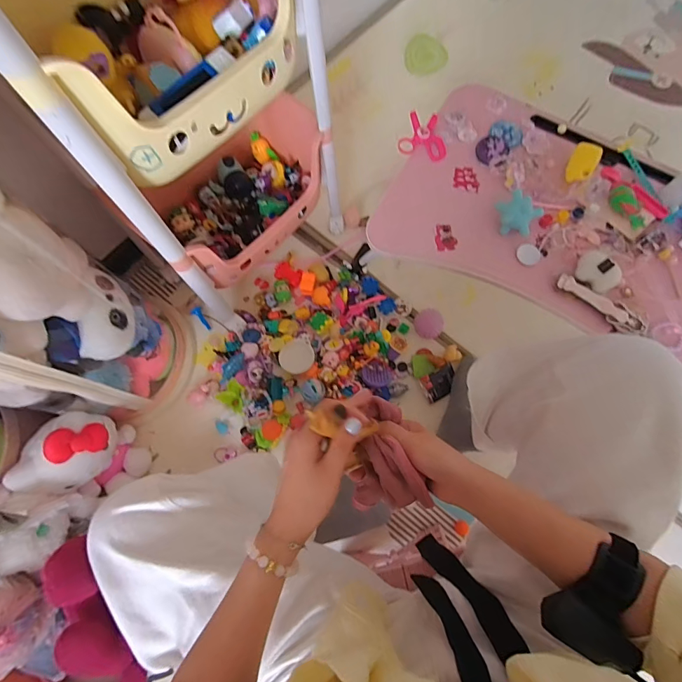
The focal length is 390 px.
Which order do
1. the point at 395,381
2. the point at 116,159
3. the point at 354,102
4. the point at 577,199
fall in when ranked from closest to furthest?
the point at 116,159, the point at 577,199, the point at 395,381, the point at 354,102

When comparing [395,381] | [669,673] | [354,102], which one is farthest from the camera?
[354,102]

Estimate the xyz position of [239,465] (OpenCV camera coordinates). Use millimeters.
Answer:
(-155, 193, 603)

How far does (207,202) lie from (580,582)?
0.86m

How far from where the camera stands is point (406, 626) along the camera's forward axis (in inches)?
15.32

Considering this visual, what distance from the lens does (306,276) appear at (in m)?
0.87

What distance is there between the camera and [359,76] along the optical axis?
104.6cm

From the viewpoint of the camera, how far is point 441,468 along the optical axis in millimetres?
372

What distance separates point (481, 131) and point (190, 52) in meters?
0.47

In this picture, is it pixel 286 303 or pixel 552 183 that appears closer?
pixel 552 183

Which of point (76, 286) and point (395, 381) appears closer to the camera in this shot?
point (76, 286)

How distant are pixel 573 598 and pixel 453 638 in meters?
0.12

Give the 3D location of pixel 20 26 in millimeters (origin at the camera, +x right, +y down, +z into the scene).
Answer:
(-382, -374, 500)

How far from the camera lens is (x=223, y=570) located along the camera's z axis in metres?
0.42

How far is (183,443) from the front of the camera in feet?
2.65

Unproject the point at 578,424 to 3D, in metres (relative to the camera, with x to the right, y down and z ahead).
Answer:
(0.251, 0.089, 0.397)

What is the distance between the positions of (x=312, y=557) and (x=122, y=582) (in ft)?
0.68

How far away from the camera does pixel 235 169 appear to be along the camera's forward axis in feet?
2.73

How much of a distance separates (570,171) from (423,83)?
59.7 cm

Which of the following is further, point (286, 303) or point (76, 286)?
point (286, 303)

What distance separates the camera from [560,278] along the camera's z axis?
1.903 ft

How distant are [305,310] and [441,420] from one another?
0.37 meters

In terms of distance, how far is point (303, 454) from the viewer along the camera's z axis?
1.137 feet
